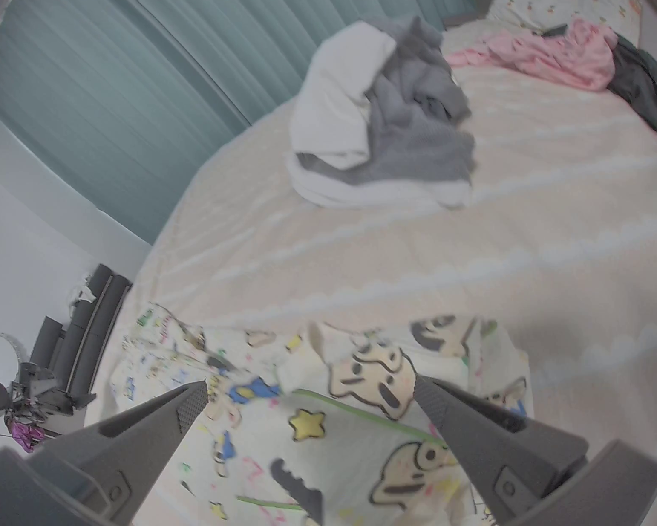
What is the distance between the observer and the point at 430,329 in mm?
107

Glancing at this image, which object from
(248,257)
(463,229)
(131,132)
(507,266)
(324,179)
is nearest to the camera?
(507,266)

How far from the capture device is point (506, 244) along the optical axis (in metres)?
0.147

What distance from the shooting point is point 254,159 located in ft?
1.912

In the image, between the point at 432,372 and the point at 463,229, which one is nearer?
the point at 432,372

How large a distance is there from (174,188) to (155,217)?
1.465ft

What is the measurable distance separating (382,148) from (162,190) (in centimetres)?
194.0

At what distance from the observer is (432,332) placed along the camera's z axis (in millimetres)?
104

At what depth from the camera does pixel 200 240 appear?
0.448 m

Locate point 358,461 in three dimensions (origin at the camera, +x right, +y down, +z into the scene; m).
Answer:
(0.016, 0.093, 0.081)

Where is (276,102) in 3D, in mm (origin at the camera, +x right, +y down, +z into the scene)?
(-283, -950, 1116)

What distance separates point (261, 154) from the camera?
1.885 feet

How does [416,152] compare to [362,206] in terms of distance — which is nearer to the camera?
[416,152]

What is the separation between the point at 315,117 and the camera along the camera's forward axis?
261mm

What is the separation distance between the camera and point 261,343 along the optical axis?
0.198 m

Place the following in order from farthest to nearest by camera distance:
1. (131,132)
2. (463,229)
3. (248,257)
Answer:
(131,132) > (248,257) > (463,229)

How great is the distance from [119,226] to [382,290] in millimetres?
2530

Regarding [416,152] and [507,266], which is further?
[416,152]

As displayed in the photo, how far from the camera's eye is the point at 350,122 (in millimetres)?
240

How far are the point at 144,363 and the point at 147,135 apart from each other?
1661mm

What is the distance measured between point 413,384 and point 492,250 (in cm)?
12.3

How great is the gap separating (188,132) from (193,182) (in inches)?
20.28

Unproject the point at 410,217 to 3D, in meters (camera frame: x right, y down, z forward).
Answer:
(0.079, -0.044, 0.205)
